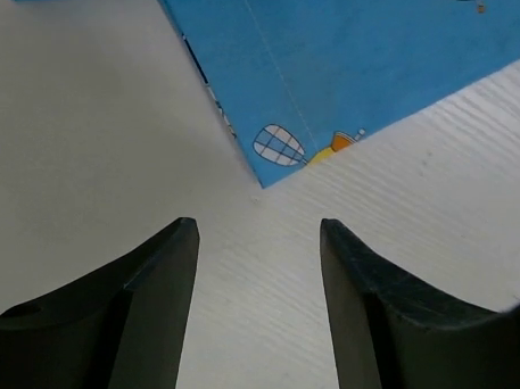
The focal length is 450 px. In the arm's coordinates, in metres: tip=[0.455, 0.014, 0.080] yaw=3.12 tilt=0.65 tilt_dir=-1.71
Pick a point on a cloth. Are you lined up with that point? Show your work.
Cloth: pixel (329, 17)
Going straight down, the gripper lands at: (249, 183)
Gap right in the picture ≈ 0.034 m
Gap up in the picture ≈ 0.072 m
Picture right, in the arm's axes = (cos(yaw), sin(yaw)) = (cos(3.12), sin(3.12)) = (-1.000, 0.022)
Picture up, in the arm's axes = (-sin(yaw), cos(yaw)) = (-0.022, -1.000)
Move = gap right * picture right + gap up * picture up = 0.034 * (-1.000, 0.022) + 0.072 * (-0.022, -1.000) = (-0.036, -0.071) m
Target = tip + move = (0.455, 0.014) + (-0.036, -0.071) = (0.419, -0.057) m
Distance to move = sqrt((-0.036)^2 + (-0.071)^2) = 0.080 m
Lined up (within 0.02 m)? 0.080 >= 0.02, so no
